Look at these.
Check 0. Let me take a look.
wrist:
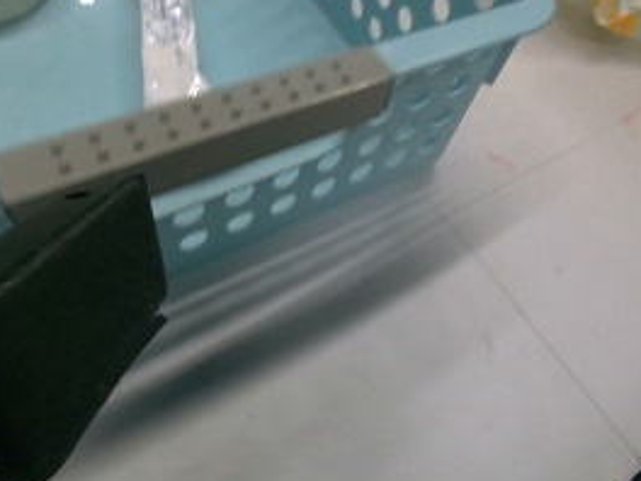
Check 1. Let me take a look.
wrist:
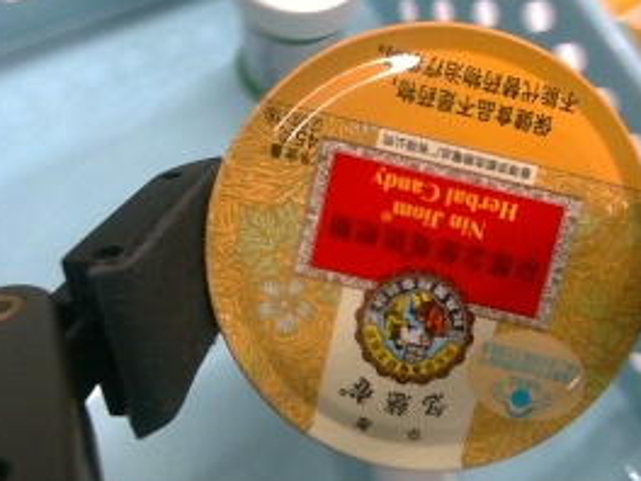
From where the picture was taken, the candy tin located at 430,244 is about 7.9 cm away.
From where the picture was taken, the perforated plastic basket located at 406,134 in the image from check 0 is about 17.5 cm away.
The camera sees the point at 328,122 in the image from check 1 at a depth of 7.9 cm.
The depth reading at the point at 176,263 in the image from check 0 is 17.1 cm.
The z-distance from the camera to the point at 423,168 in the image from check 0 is 21.1 cm.
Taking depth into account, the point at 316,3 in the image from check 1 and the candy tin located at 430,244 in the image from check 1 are 9.8 cm apart.
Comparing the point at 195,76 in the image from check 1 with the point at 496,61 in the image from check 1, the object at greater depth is the point at 195,76 in the image from check 1.
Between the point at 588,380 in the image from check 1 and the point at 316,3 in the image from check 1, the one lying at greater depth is the point at 316,3 in the image from check 1.
